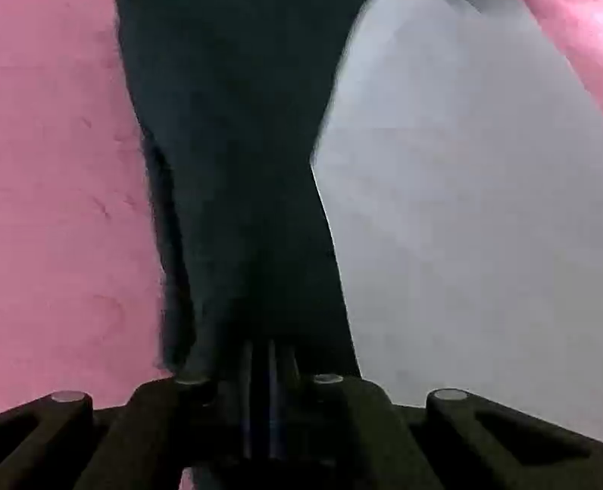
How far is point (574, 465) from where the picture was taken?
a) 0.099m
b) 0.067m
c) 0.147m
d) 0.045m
b) 0.067m
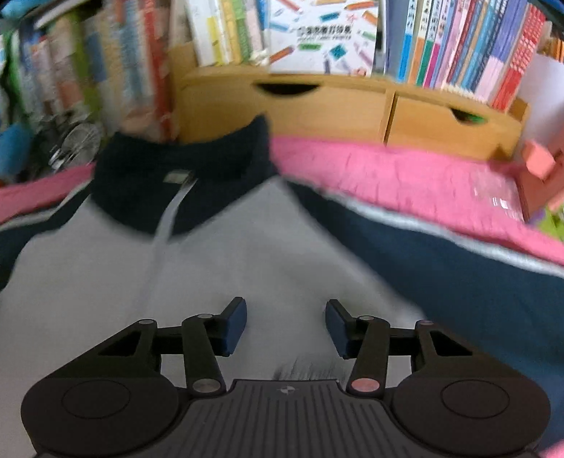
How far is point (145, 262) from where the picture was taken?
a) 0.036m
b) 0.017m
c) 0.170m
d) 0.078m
c) 0.170m
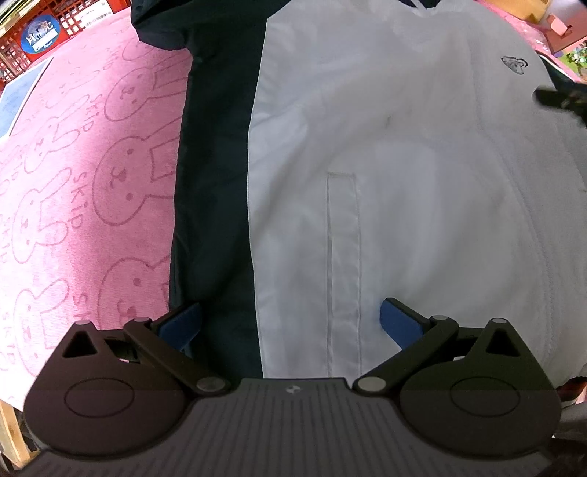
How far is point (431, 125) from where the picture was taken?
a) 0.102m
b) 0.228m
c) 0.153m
c) 0.153m
